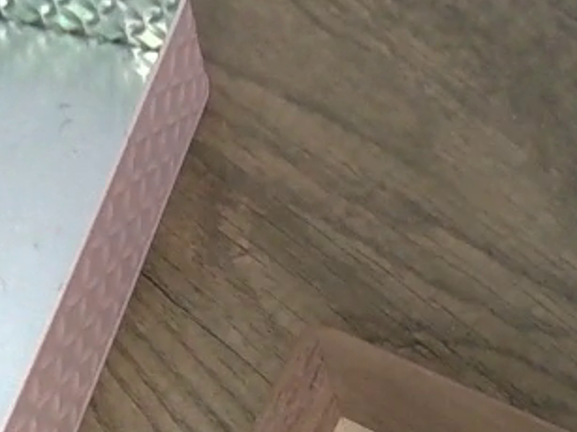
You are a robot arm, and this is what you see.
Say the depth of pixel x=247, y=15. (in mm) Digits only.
287
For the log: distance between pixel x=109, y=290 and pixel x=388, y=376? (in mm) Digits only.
85
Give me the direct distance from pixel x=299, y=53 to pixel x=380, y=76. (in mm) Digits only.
31
